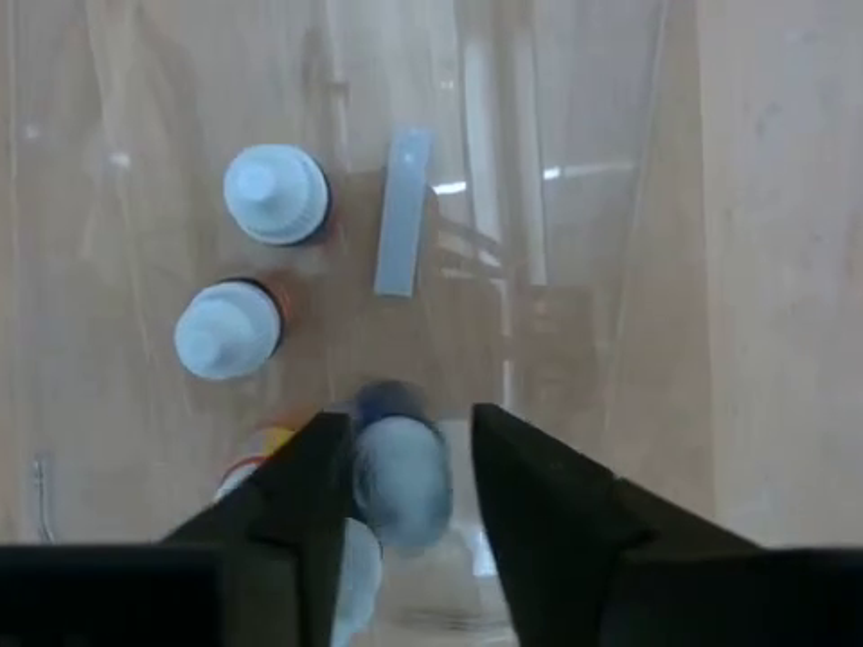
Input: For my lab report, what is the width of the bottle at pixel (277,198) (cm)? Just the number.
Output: 1.9
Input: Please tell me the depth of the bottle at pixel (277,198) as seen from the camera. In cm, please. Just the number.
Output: 10.2
